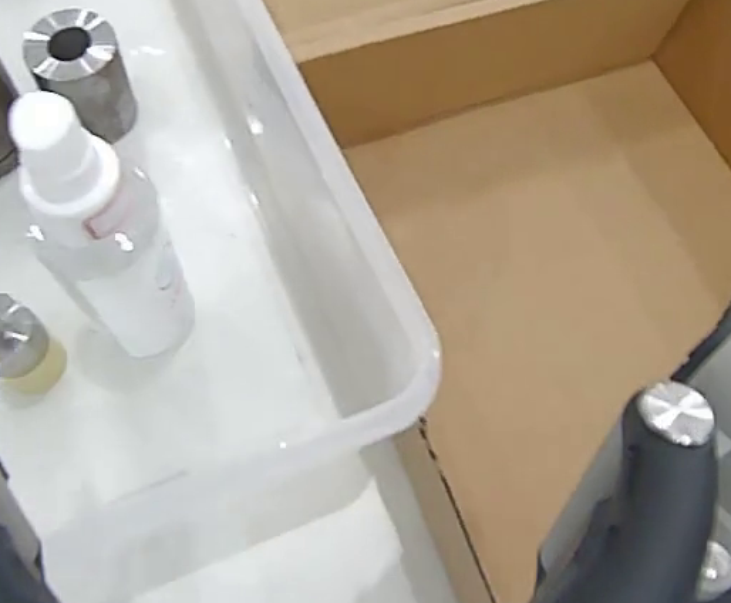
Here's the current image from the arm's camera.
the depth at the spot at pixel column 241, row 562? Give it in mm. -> Roughly 257 mm
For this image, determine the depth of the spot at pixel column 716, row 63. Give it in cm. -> Roughly 31.9 cm
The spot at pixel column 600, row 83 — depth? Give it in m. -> Roughly 0.344 m
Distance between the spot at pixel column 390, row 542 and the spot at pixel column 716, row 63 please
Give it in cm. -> Roughly 26.5 cm
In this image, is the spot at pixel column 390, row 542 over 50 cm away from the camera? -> No
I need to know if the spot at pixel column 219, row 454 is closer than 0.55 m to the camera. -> Yes
